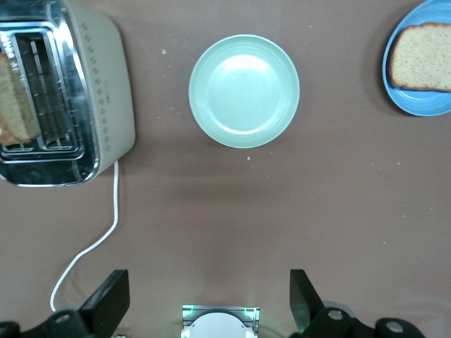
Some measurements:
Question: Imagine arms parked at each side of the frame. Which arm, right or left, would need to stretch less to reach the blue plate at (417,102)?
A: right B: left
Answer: A

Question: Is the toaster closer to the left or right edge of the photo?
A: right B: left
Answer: B

